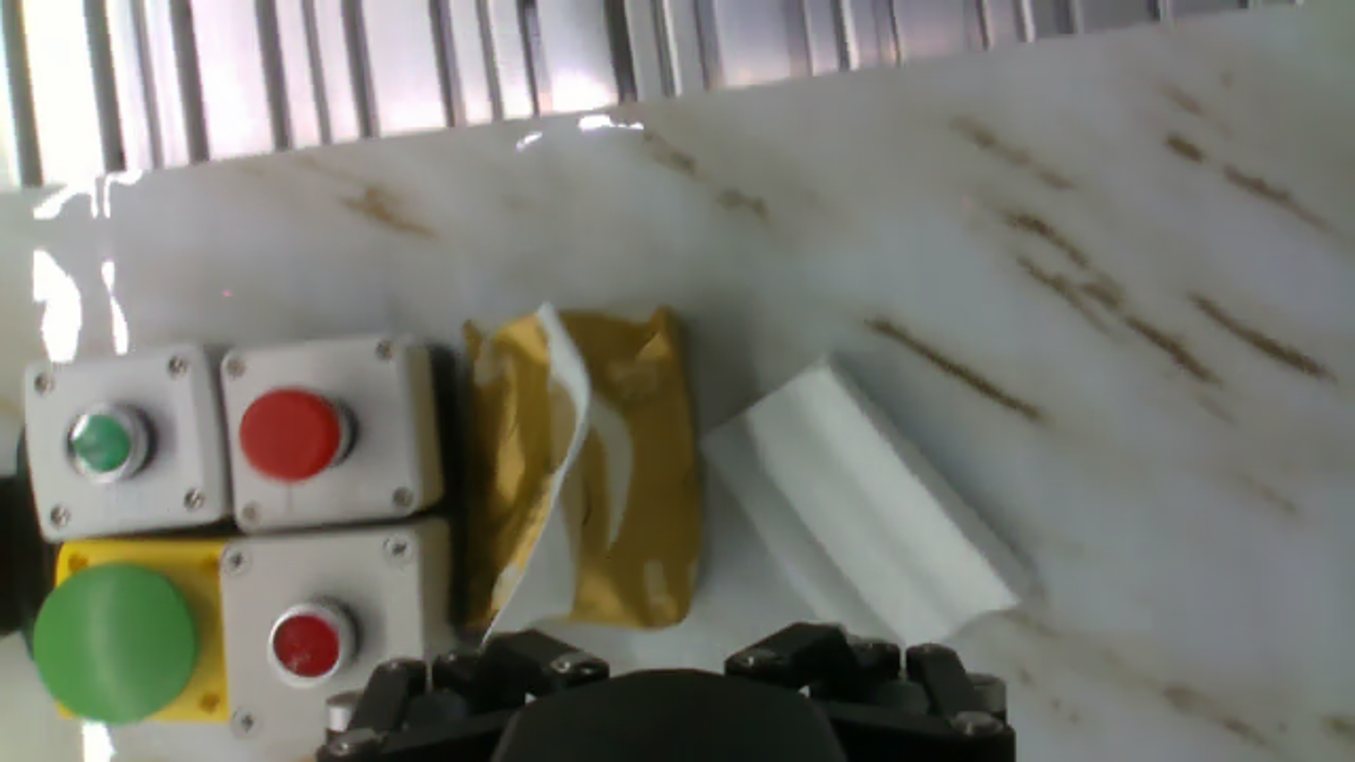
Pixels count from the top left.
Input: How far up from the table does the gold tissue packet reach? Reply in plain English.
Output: It's 10.3 centimetres tall.
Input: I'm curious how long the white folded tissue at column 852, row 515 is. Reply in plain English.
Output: I'd put the white folded tissue at column 852, row 515 at 13.0 centimetres.
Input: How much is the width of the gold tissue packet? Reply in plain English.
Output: I'd put it at 9.3 centimetres.
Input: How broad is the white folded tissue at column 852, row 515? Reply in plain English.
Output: 8.0 centimetres
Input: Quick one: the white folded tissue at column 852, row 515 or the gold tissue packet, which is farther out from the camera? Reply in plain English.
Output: Looks like the white folded tissue.
